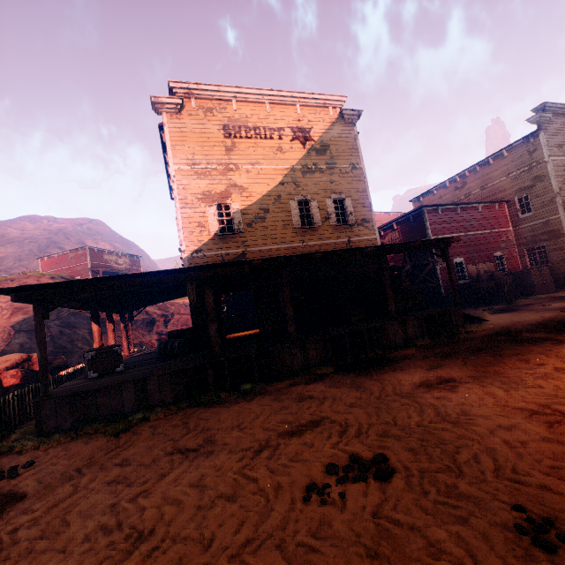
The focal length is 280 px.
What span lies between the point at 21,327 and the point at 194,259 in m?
16.0

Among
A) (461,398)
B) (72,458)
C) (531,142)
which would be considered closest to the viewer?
(461,398)

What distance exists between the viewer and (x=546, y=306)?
13531mm

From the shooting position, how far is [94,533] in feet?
10.5

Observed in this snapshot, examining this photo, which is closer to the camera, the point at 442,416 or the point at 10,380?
the point at 442,416

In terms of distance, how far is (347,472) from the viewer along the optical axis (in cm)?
352

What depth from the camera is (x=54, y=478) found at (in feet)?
15.5

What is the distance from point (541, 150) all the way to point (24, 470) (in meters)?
29.7

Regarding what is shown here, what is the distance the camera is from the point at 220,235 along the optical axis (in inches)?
498

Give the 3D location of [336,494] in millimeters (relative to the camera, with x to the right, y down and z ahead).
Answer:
(602, 2355, 3133)

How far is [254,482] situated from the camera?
12.1 ft

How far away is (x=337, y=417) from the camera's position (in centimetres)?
517

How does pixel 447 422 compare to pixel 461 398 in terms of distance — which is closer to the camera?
pixel 447 422

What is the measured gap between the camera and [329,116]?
50.4 ft

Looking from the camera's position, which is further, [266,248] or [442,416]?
[266,248]

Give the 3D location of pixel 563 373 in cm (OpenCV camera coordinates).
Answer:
(537, 174, 539)

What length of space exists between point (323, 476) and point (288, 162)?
13.6 m

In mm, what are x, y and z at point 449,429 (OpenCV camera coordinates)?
(2434, 2138, 4109)

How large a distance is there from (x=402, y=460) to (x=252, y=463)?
208 cm

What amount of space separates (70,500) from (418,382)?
6.46 meters

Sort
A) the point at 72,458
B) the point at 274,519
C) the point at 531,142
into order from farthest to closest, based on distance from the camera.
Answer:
the point at 531,142
the point at 72,458
the point at 274,519

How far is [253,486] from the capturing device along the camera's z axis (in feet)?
11.7

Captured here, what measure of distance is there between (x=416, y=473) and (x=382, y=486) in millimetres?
437
